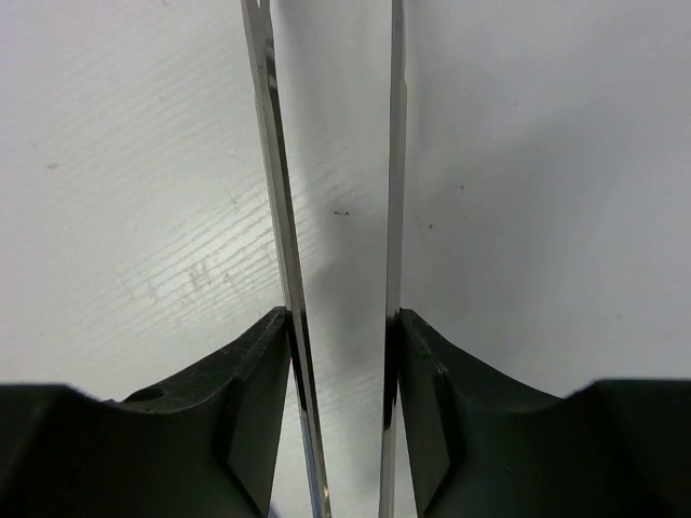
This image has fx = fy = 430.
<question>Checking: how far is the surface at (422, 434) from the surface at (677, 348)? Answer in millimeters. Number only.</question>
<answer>133</answer>
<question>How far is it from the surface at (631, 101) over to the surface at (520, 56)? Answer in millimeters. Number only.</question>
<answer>43</answer>
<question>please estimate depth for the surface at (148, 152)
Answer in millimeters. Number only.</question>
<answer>168</answer>
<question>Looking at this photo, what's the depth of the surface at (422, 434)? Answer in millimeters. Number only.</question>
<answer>98</answer>
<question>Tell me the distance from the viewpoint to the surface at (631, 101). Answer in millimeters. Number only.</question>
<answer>153</answer>
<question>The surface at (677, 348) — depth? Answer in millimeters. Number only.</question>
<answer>167</answer>
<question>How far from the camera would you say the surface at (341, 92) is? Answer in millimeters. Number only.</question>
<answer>159</answer>
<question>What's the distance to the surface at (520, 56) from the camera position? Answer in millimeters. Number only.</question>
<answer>153</answer>
